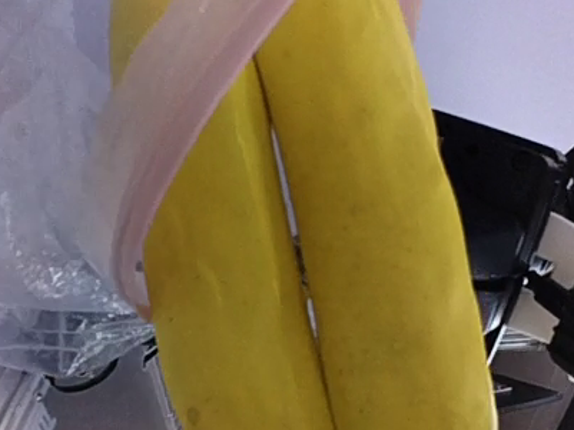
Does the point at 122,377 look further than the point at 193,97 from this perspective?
Yes

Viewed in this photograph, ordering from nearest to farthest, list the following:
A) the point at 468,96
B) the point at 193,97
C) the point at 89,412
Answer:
1. the point at 193,97
2. the point at 89,412
3. the point at 468,96

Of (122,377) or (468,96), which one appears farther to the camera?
(122,377)

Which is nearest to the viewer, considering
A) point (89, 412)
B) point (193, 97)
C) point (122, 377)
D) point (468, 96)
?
point (193, 97)

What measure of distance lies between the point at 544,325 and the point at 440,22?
505 mm

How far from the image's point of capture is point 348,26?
0.09 metres

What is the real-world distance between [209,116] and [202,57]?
0.036 ft

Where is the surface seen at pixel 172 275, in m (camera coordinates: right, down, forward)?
(-0.022, 0.011, 0.092)

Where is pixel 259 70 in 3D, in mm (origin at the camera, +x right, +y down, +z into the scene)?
(-6, -29, 94)

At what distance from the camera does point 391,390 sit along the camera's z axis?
0.08 metres

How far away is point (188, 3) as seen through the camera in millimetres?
83

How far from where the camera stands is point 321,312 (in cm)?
9.1

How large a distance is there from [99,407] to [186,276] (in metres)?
0.59

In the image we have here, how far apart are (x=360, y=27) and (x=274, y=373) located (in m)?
0.07

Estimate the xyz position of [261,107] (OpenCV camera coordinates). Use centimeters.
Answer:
(-0.5, -2.1, 9.5)

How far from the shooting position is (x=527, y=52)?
1.893 ft

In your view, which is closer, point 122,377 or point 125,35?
point 125,35

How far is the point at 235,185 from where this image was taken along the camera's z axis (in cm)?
9.0

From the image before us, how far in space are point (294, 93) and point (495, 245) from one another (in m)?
0.10

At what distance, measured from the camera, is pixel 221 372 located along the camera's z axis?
85 mm

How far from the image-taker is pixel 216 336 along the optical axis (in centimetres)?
8.7

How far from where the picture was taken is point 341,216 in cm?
9.0

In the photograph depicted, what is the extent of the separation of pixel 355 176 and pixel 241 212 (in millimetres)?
22
